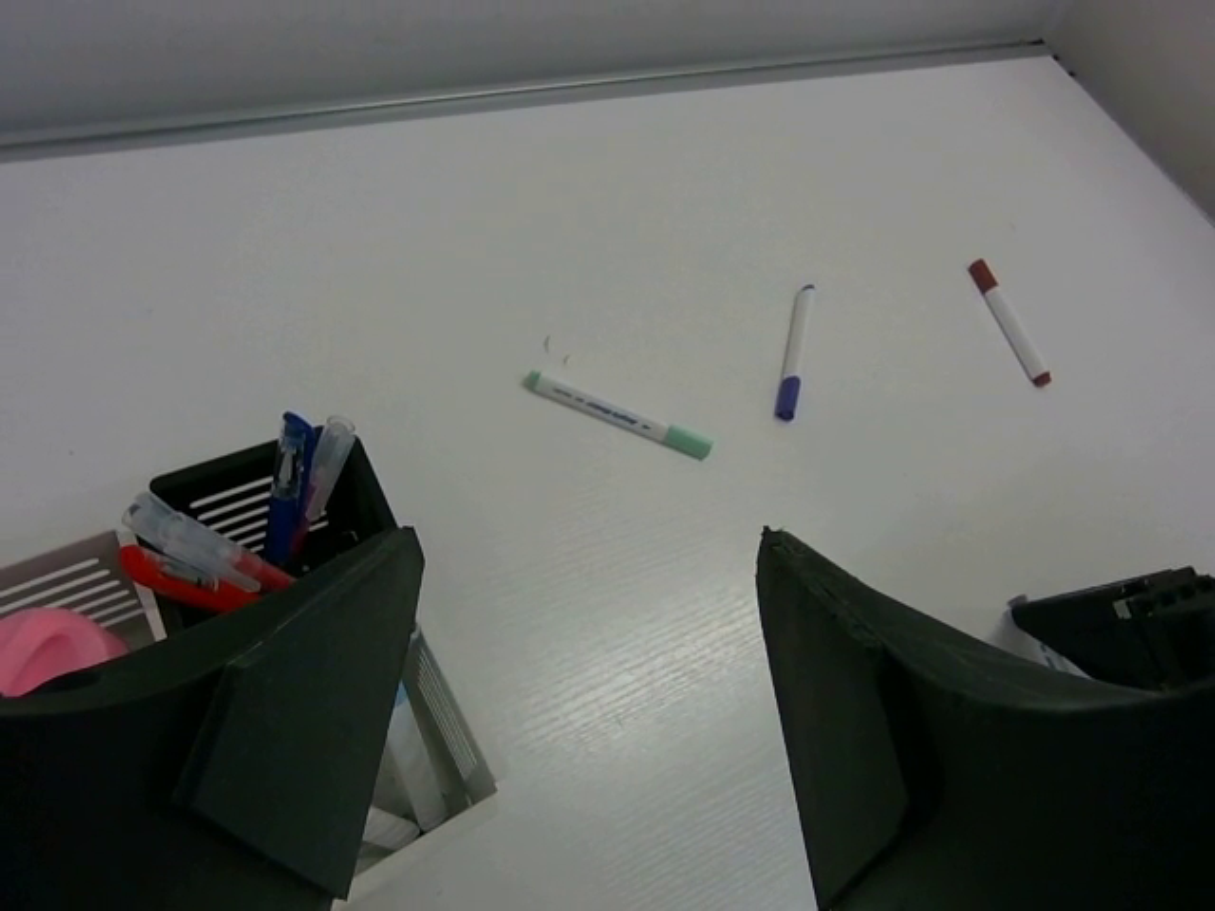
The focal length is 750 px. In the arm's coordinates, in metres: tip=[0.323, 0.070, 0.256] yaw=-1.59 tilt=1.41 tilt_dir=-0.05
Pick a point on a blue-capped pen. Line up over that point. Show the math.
Blue-capped pen: at (297, 437)
Going straight down, the gripper lands at: (503, 754)
Offset right in the image ≈ -0.094 m
Offset up in the image ≈ 0.094 m
Image right, in the arm's axes = (cos(yaw), sin(yaw)) = (cos(-1.59), sin(-1.59)) = (-0.019, -1.000)
Image up, in the arm's axes = (-sin(yaw), cos(yaw)) = (1.000, -0.019)
Move = offset right * image right + offset up * image up = -0.094 * (-0.019, -1.000) + 0.094 * (1.000, -0.019) = (0.096, 0.092) m
Target = tip + move = (0.323, 0.070) + (0.096, 0.092) = (0.419, 0.162) m
Length of the move = sqrt(0.096^2 + 0.092^2) = 0.133 m
Lined up already (within 0.02 m)? 0.133 >= 0.02, so no
